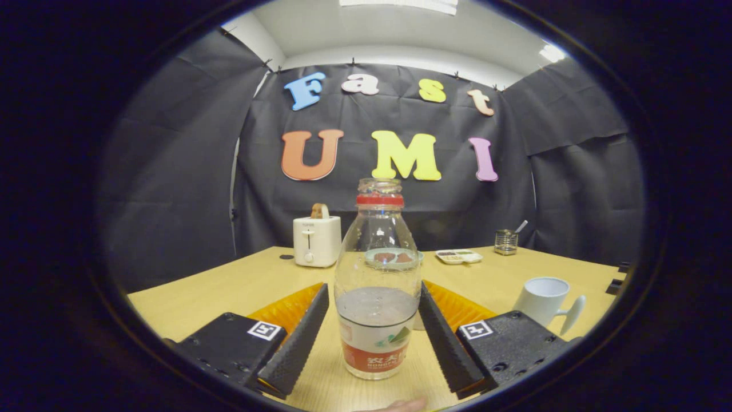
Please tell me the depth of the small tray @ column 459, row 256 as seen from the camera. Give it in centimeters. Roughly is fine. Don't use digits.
fifty-eight centimetres

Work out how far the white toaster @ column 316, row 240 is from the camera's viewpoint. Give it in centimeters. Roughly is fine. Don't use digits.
fifty-two centimetres

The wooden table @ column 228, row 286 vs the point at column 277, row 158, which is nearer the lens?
the wooden table @ column 228, row 286

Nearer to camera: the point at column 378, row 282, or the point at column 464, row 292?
the point at column 378, row 282

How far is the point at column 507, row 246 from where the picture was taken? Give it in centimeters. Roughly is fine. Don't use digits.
fifty-seven centimetres

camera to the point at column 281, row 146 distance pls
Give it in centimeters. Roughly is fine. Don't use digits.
eighty-three centimetres

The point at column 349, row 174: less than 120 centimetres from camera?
yes

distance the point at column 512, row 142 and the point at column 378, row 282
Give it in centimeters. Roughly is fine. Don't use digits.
one hundred thirty-seven centimetres

